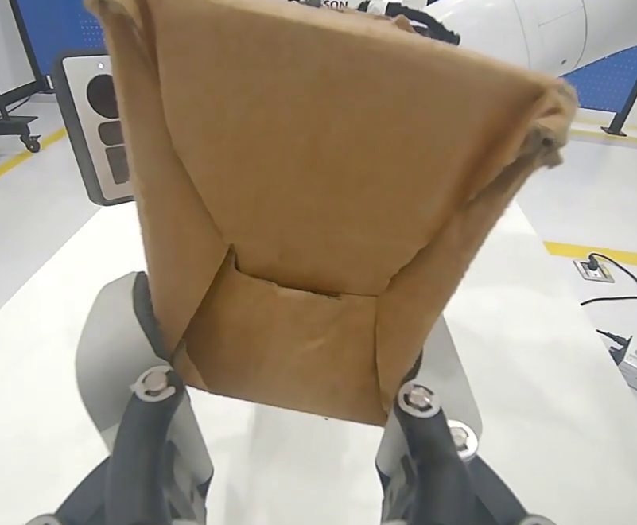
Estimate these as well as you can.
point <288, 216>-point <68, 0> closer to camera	point <288, 216>
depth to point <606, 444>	0.291 m
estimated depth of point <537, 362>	0.354 m
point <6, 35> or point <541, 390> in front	point <541, 390>
